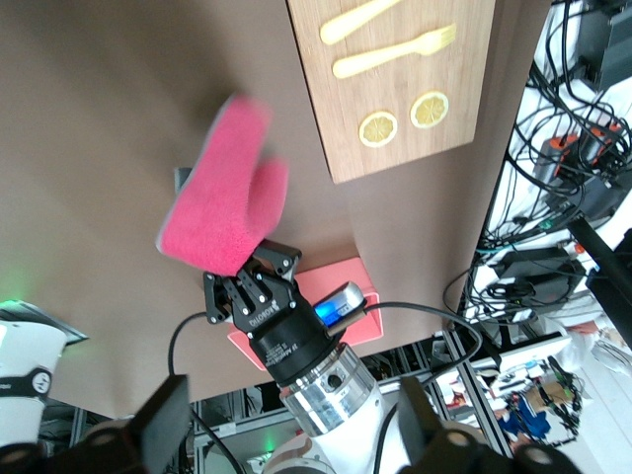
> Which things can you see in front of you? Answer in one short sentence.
I can see a robot arm with a black gripper, a pink mitt, a wooden board with yellow utensils and two lemon slices, a pink container, and lots of cables and equipment off to the side.
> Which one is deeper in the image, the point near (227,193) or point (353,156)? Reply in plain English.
The more distant is point (353,156).
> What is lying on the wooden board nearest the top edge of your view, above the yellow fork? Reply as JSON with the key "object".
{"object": "yellow utensil handle"}
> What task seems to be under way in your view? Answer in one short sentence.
A robot arm seems to be handling a pink mitt over a table.
